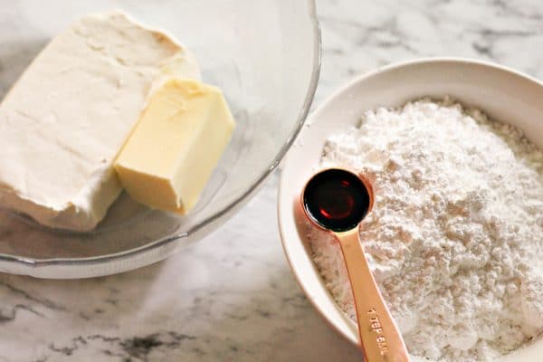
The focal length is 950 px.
50 mm wide hole, the dark brown liquid pass or not
(yes/no) yes
Report the depth value at the dark brown liquid. Give it in millimetres. Roughly is fine. Leave out the unit. 401
